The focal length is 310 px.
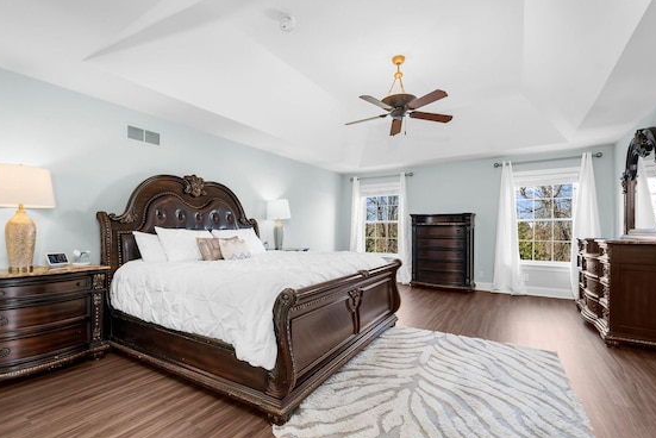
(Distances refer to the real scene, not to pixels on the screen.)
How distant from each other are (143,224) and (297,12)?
8.91ft

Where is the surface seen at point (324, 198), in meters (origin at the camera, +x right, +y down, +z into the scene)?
(-0.08, -0.46, 7.23)

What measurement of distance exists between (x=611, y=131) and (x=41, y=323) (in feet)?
23.1

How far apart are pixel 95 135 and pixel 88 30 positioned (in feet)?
4.14

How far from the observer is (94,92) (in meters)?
3.31

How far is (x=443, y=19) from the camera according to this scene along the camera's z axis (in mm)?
2937

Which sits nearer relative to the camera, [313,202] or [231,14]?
[231,14]

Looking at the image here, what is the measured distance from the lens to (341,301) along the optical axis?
2.65 metres

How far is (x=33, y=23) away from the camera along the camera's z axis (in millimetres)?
2381

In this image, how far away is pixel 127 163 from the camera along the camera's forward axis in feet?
12.0

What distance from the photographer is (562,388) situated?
230cm

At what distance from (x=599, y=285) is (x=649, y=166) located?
1535 millimetres

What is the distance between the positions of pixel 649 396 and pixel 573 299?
3.67m

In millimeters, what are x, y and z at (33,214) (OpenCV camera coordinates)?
(-2779, -32, 2955)

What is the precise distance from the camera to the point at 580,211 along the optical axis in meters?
5.25

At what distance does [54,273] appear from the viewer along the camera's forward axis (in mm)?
2521

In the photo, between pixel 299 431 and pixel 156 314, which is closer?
pixel 299 431

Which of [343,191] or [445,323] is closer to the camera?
[445,323]

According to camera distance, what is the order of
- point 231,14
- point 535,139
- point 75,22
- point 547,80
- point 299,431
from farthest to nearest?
point 535,139, point 547,80, point 231,14, point 75,22, point 299,431

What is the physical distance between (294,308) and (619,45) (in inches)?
125

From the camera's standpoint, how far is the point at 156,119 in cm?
397

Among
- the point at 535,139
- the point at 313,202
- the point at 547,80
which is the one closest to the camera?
the point at 547,80

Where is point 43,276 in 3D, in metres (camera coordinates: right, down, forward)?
(-2.29, 0.47, 2.50)
